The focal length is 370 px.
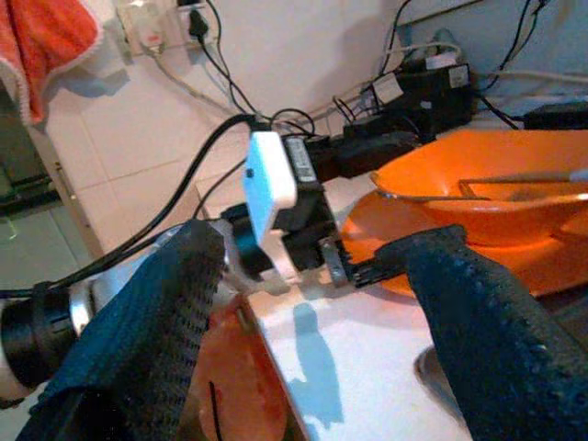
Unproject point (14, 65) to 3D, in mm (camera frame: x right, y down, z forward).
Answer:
(-454, -242, 589)

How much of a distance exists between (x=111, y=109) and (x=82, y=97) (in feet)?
0.18

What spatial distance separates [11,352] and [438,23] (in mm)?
827

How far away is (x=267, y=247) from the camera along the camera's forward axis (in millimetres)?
219

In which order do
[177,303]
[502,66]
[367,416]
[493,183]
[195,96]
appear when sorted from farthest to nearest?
[195,96]
[502,66]
[493,183]
[367,416]
[177,303]

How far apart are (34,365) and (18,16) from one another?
0.60m

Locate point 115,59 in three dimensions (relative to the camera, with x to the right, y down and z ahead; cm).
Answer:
(-32.7, -28.4, 66.3)

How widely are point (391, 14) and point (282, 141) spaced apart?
757 mm

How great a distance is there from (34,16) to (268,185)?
0.63 metres

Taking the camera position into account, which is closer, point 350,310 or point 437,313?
point 437,313

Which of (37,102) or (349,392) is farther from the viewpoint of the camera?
(37,102)

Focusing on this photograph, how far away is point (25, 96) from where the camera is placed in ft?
2.05

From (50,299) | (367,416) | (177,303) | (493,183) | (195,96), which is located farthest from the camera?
(195,96)

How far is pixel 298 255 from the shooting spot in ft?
0.76

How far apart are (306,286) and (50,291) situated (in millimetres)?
195

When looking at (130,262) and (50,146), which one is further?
(50,146)

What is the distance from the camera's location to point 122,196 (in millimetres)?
788

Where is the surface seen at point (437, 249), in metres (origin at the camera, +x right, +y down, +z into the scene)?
(0.034, 0.008, 0.087)

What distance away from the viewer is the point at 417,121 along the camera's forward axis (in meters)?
0.68

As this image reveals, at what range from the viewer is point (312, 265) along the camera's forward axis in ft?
0.80

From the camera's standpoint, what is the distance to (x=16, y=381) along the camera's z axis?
0.755 ft

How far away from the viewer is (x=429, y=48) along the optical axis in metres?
0.75

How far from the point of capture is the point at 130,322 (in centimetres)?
6.2
